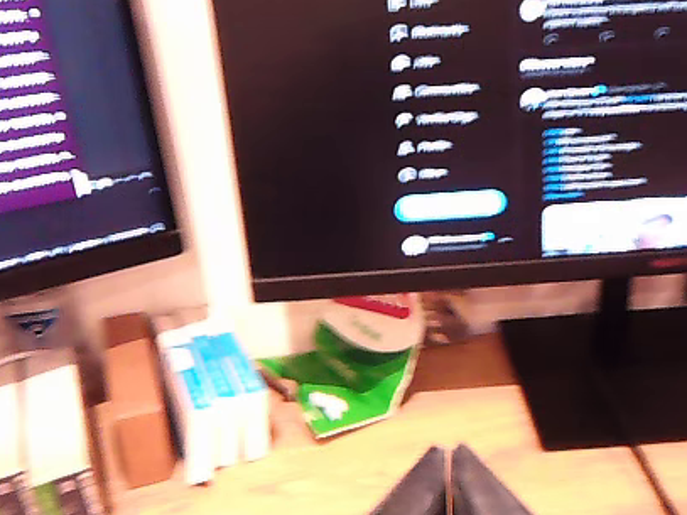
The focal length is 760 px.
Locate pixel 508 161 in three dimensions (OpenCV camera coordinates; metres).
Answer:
(0.103, -0.060, 0.471)

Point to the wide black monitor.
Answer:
(579,75)

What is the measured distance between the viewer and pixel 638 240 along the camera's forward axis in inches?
18.96

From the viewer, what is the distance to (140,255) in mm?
545

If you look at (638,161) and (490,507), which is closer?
(490,507)

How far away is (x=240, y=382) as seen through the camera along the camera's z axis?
52.5 cm

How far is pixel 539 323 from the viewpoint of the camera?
2.157 ft

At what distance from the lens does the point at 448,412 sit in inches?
21.74

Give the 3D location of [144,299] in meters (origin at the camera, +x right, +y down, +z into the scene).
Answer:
(-0.155, 0.034, 0.620)

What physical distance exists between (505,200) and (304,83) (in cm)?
14.1

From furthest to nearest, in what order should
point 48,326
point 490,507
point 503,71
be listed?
point 48,326
point 503,71
point 490,507

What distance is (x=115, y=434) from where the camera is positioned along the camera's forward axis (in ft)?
1.628

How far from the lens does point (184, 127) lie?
0.557 metres

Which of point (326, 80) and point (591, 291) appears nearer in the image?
point (326, 80)

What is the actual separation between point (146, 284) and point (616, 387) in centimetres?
37.0

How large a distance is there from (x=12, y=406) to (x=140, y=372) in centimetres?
8.0

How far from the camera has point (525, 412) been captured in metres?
0.541

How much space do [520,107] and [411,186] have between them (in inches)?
3.24
